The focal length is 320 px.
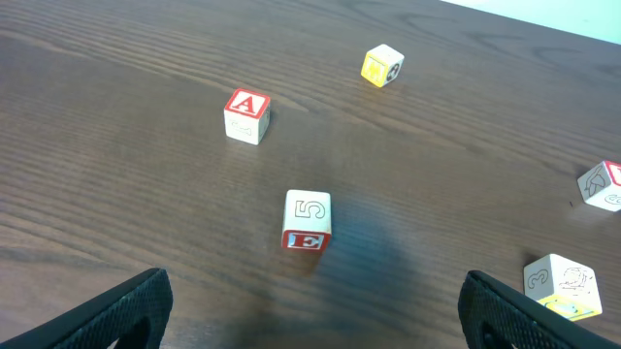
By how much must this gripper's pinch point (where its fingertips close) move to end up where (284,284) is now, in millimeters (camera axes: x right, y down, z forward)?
(-18, 38, 110)

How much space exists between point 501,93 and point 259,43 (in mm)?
295

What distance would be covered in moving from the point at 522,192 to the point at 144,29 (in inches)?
16.66

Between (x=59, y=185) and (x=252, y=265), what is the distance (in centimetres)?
15.1

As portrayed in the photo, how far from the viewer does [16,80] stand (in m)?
0.27

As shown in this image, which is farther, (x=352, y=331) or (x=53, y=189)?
(x=53, y=189)

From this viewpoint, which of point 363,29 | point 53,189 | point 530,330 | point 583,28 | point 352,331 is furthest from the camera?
point 583,28

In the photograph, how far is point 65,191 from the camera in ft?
0.72

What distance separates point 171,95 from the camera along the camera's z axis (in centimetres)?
29.2

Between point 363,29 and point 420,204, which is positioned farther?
point 363,29

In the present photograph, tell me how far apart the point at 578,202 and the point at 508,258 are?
113 millimetres

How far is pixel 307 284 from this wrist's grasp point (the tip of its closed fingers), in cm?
11.9

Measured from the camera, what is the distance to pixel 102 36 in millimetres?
328

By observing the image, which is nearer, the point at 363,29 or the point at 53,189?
the point at 53,189

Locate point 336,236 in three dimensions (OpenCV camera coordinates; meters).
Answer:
(0.017, 0.045, 0.231)

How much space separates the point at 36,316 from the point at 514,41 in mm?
615

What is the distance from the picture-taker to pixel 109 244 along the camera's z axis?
0.667ft

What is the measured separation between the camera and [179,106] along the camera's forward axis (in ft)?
0.94

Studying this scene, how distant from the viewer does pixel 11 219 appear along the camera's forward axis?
0.667 ft

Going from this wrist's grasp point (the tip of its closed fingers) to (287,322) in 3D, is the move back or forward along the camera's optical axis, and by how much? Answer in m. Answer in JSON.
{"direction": "forward", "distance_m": 0.097}

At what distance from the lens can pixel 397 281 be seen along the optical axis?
218mm

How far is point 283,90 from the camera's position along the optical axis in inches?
12.61

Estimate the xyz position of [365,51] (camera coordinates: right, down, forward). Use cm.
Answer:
(6.4, -15.2, 38.8)

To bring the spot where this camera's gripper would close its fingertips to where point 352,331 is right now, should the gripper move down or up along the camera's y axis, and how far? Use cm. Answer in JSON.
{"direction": "down", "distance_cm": 6.3}

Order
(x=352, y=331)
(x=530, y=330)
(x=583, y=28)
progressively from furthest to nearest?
(x=583, y=28) → (x=352, y=331) → (x=530, y=330)

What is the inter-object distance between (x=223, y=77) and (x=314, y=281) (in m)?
0.22

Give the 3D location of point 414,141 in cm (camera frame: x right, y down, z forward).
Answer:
(9.8, -3.3, 30.5)
